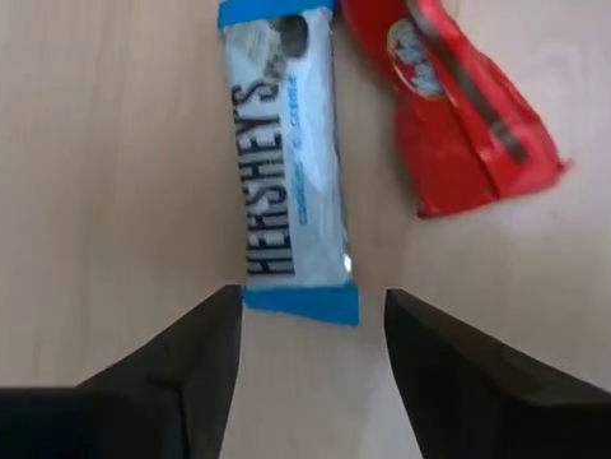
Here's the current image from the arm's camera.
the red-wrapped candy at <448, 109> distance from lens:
10 centimeters
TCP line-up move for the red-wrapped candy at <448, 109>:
3 centimeters to the right, then 5 centimeters up
